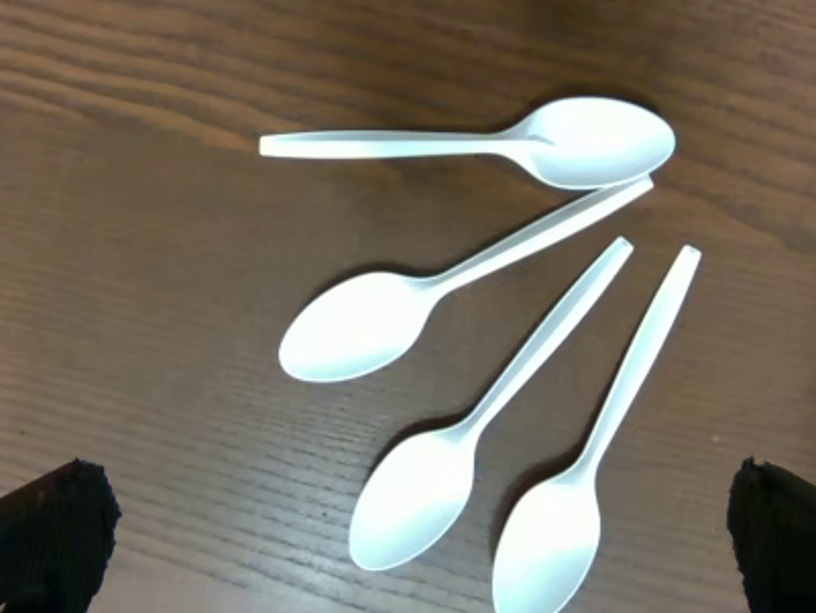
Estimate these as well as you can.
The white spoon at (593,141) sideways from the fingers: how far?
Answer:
Right by 74 millimeters
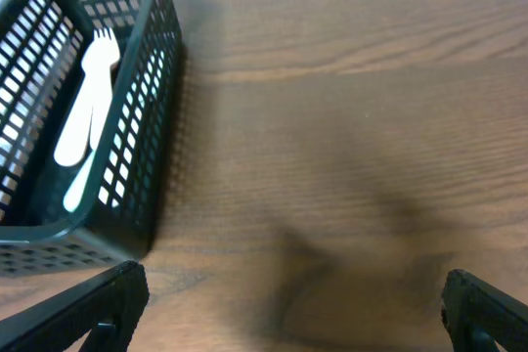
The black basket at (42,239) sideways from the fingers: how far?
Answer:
Left by 117 millimeters
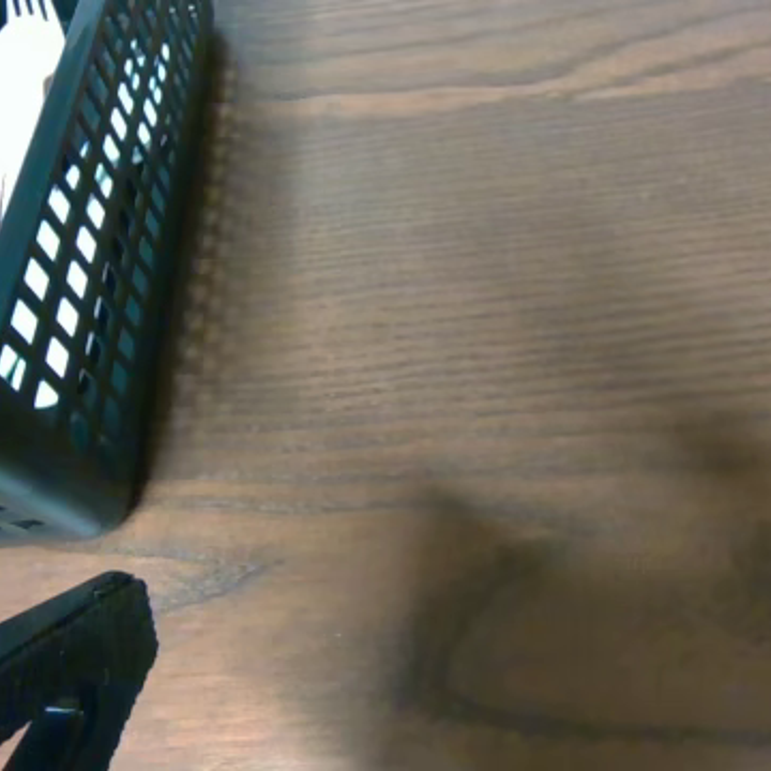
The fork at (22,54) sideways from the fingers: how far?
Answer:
Left by 204 millimeters
